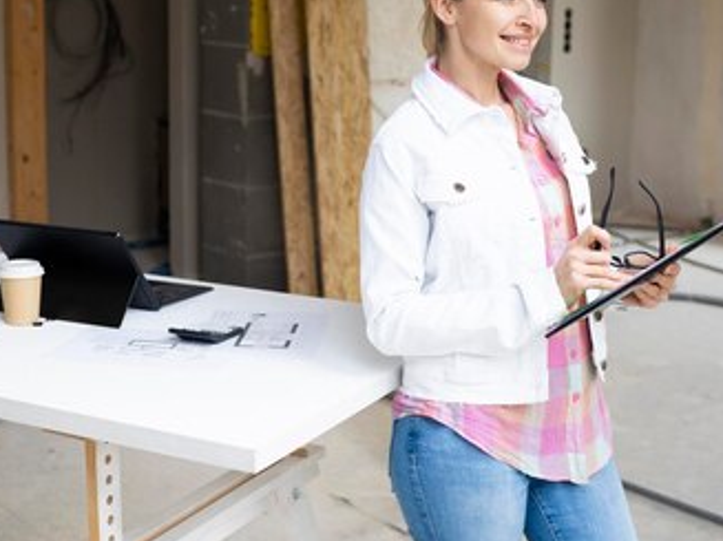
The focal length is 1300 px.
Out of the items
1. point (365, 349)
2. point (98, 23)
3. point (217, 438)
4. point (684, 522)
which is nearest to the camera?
point (217, 438)

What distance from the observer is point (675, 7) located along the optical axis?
755 cm

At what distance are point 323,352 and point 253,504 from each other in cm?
30

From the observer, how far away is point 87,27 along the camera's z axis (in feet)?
20.1

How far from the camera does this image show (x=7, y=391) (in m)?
1.93

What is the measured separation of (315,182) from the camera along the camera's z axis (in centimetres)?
535

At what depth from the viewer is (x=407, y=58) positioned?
17.2ft

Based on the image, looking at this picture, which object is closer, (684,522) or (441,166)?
(441,166)

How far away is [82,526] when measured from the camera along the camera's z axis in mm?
3465

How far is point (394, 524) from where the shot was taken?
350 centimetres

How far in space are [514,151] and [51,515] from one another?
2101 millimetres

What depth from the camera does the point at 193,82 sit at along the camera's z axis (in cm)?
569

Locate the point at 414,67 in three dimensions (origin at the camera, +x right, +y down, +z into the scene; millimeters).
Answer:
(217, -831, 5291)

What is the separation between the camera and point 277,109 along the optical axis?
5.26 meters

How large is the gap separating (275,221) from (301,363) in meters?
3.43

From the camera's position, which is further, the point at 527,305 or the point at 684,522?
the point at 684,522

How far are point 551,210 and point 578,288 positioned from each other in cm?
21

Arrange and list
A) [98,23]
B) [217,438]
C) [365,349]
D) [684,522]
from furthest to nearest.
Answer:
[98,23] → [684,522] → [365,349] → [217,438]

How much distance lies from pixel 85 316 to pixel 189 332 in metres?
0.23

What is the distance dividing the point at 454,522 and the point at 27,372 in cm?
70

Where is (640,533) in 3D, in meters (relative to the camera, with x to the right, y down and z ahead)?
(0.73, 0.69, 3.48)

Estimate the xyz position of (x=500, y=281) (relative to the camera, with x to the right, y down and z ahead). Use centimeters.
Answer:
(20, 2, 185)

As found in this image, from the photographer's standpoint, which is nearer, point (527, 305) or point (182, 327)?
point (527, 305)
